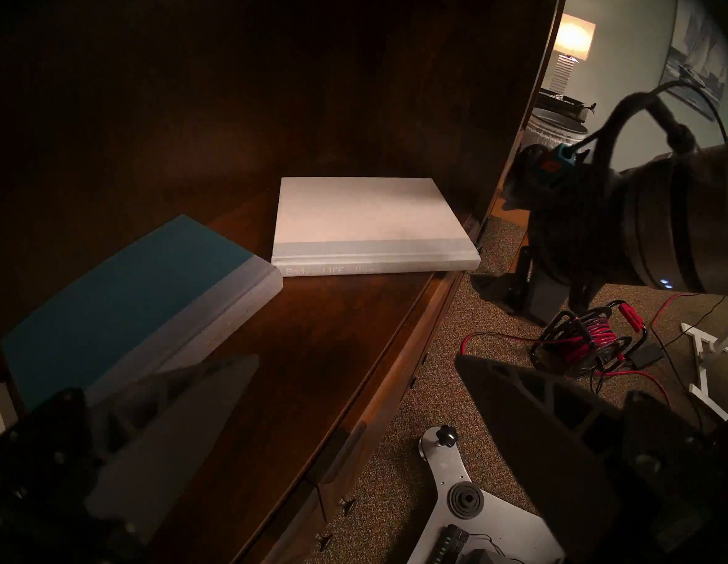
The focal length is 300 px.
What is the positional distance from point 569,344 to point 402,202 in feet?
3.206

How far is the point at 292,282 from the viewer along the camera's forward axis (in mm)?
323

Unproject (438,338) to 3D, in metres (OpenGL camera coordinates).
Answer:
(0.302, -0.229, -1.210)

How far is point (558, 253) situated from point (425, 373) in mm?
987

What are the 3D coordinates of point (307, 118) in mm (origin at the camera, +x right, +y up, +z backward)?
(-88, 260, -455)

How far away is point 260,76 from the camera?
0.341m

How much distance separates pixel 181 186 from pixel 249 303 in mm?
172

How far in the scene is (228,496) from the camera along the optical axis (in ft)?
0.601

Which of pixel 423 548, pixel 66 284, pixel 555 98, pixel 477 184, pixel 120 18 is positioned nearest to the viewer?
pixel 120 18

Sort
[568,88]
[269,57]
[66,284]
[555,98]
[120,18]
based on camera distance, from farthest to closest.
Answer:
[568,88]
[555,98]
[269,57]
[66,284]
[120,18]

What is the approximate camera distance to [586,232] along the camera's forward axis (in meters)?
0.165

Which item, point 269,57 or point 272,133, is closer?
point 269,57

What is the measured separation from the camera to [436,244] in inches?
14.19

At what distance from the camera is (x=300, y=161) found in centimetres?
48.9

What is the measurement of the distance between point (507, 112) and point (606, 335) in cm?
97.5

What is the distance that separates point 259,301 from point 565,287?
10.21 inches

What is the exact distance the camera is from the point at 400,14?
0.352 metres

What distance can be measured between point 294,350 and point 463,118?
14.74 inches

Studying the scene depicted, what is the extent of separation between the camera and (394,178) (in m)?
0.470

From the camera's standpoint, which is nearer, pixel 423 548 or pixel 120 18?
pixel 120 18

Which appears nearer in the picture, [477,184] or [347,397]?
[347,397]

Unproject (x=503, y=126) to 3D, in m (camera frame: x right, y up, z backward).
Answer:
(0.184, 0.204, -0.372)

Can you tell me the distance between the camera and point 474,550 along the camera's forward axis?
0.638 m
